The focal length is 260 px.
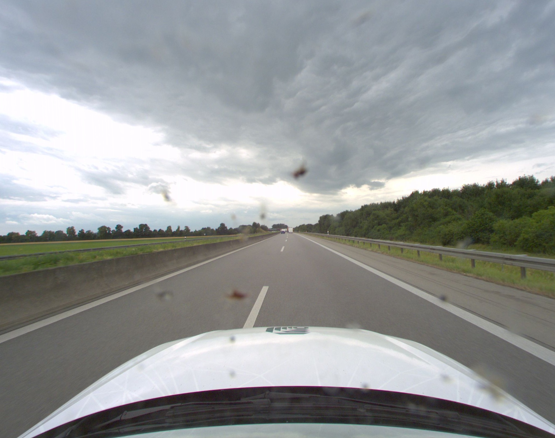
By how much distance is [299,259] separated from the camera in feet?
42.9

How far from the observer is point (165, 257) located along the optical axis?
10.2m

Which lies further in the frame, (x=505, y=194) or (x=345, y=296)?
(x=505, y=194)

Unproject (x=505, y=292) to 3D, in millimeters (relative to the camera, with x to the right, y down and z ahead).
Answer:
(5283, 1678, 5834)

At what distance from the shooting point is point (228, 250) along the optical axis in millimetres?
19552

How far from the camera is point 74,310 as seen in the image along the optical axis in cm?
523

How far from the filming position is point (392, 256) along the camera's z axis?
13.9 metres

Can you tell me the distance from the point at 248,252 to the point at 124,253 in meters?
10.1

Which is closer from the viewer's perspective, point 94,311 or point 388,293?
point 94,311

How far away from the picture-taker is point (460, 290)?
6.01 metres

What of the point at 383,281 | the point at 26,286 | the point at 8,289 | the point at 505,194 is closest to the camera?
the point at 8,289

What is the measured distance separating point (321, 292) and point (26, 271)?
6.25 meters

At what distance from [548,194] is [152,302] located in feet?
216

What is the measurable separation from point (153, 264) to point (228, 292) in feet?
13.9

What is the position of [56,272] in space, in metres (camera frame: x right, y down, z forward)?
(-4.60, 1.11, 5.51)

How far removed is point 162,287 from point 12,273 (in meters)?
3.04

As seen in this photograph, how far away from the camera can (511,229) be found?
3004 cm

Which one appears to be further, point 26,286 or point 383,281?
point 383,281

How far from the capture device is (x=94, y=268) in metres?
6.51

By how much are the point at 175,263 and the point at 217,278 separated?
3.18m

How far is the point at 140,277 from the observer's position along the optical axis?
8105mm

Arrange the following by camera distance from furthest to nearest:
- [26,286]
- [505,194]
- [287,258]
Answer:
[505,194] → [287,258] → [26,286]

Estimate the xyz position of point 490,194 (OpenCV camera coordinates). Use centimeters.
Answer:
(5248, -576, 6320)
